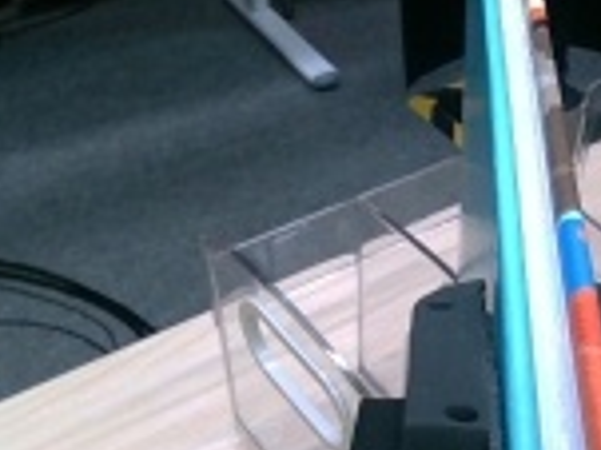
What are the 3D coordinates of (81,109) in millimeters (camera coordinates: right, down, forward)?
(-431, -228, 1892)

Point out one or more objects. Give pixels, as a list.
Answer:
- thin book (531, 133)
- clear plastic holder (312, 328)

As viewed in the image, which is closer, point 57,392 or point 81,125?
point 57,392

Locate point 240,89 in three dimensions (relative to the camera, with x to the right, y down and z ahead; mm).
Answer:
(-118, -286, 1946)

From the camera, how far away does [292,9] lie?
223.7cm

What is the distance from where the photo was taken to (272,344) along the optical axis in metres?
0.378

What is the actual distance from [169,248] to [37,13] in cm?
95.8

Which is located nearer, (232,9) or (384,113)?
(384,113)

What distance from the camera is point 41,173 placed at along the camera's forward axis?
1722 mm

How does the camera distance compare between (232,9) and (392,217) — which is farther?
(232,9)

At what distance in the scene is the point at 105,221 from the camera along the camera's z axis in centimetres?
160.3

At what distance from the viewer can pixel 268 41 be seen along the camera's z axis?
2.100m

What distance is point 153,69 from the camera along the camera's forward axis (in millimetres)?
2013

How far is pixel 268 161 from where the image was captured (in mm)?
1732

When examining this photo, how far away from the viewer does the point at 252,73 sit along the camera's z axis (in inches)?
78.60

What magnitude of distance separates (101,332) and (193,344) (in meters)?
0.916

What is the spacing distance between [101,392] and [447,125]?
1.414m

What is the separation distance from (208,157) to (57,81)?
446 mm
